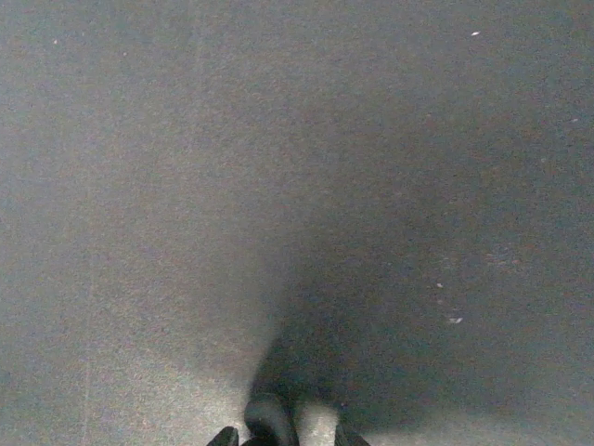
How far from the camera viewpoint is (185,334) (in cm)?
11.8

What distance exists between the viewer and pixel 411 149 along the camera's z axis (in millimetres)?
107

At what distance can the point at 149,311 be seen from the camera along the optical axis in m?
0.120

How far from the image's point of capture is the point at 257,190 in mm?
113

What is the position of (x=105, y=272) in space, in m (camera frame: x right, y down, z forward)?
(-0.060, 0.015, 0.121)

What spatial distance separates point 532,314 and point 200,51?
114mm

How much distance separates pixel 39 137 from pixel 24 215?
0.026 metres

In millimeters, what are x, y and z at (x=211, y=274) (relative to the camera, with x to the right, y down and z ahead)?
(-25, 15, 116)

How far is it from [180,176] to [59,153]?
42mm

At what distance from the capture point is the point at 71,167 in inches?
4.80

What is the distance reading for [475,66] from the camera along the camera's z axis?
10.4cm

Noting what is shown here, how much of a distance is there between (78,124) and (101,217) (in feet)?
0.098

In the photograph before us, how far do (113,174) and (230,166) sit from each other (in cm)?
3.7

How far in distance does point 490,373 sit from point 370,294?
0.120 feet

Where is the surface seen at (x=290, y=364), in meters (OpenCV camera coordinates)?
(-0.002, 0.040, 0.114)

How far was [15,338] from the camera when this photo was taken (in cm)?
12.7

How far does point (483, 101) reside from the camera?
4.10 inches

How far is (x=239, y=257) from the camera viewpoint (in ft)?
0.377
